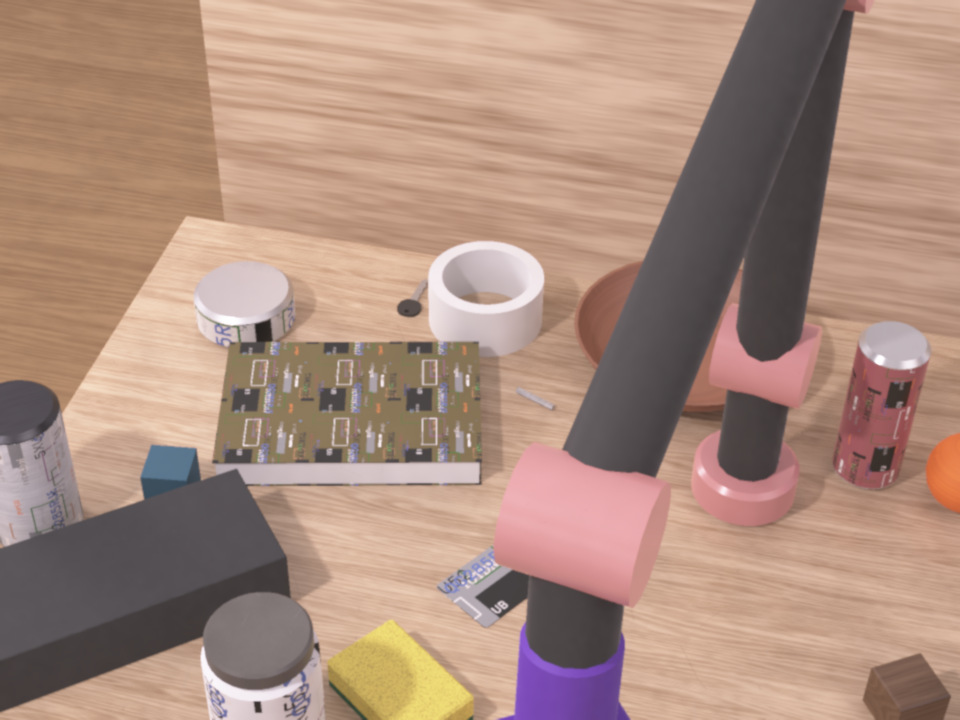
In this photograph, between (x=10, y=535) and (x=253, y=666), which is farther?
(x=10, y=535)

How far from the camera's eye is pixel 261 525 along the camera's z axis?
3.839 feet

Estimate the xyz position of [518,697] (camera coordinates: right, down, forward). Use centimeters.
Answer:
(1.9, 16.8, 81.5)

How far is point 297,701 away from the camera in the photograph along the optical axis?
3.296 feet

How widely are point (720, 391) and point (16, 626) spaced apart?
1.940ft

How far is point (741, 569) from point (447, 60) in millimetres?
554

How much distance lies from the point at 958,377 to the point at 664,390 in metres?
0.681

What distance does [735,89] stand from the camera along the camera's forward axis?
852 millimetres

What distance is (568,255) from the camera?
1.597 m

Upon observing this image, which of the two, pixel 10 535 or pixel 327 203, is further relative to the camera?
pixel 327 203

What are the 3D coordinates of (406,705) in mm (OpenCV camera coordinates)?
(-49, 230, 1084)

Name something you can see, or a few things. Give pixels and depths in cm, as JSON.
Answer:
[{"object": "block", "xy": [169, 469], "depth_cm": 123.4}]

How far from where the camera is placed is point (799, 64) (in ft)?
2.822

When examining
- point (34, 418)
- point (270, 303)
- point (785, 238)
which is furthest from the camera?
point (270, 303)

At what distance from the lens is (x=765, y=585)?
1.202 m

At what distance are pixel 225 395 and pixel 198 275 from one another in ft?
0.636

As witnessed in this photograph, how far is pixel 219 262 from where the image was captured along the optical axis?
1.480 metres

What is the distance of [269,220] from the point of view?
1658 millimetres
